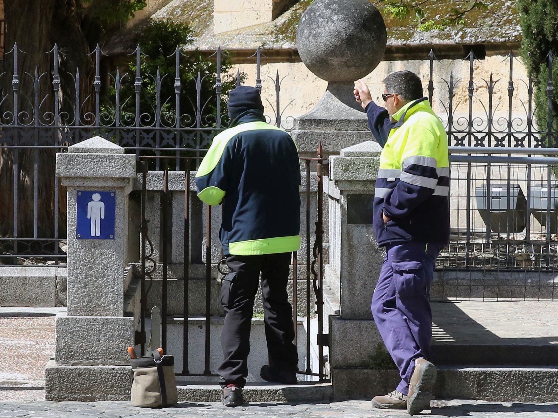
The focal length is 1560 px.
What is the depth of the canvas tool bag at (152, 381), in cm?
929.7
